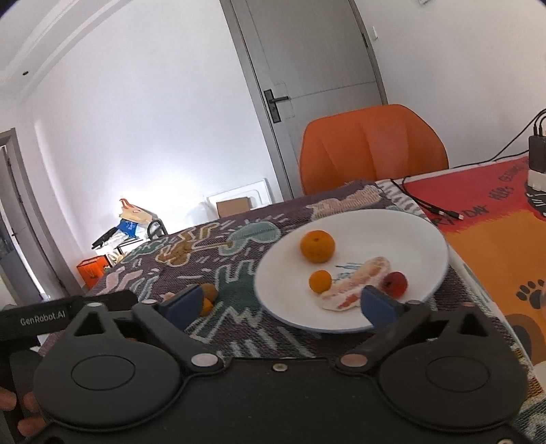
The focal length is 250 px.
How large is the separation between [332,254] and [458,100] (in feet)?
3.13

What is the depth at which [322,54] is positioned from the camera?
1408 millimetres

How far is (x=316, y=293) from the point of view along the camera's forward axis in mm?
269

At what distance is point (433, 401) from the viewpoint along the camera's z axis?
3.7 centimetres

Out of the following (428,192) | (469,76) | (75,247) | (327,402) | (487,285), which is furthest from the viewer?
(75,247)

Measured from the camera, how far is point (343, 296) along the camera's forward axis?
23.0 centimetres

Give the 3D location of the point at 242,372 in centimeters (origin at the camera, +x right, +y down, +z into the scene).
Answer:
(-0.9, 3.5, 5.3)

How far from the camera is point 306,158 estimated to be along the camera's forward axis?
2.433ft

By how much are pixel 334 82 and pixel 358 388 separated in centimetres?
178.5

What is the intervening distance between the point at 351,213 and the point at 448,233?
0.14 m

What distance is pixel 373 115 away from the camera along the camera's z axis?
2.478 feet

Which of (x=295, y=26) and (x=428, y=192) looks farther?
(x=295, y=26)

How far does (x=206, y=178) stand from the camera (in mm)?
1809

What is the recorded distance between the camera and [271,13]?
1.29m

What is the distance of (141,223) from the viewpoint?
177.2 centimetres

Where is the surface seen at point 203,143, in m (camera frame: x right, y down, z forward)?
(-0.546, -0.587, 1.700)

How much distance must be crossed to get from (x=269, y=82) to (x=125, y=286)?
1541 millimetres

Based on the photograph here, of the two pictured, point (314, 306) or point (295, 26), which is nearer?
point (314, 306)

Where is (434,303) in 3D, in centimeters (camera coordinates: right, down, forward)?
(14.7, 7.4, 20.2)

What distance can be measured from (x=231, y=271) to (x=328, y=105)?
1.53m

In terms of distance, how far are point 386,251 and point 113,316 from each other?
0.933ft

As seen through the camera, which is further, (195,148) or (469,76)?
(195,148)

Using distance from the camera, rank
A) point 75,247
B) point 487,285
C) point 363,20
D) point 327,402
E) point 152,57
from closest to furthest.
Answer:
1. point 327,402
2. point 487,285
3. point 363,20
4. point 152,57
5. point 75,247
